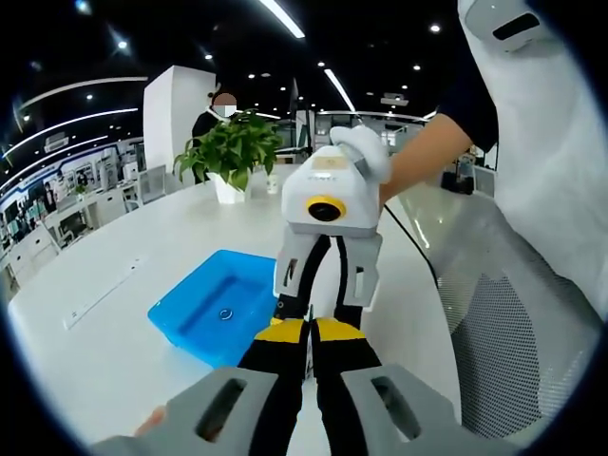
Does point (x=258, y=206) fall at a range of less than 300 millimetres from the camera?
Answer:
no
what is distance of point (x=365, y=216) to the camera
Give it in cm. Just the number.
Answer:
14.3
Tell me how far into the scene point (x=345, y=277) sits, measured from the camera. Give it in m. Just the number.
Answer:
0.163
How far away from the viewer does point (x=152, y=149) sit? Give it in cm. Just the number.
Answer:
248.3
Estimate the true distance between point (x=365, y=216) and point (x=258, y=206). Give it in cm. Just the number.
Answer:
57.2
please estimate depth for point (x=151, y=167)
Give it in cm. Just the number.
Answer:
262.6
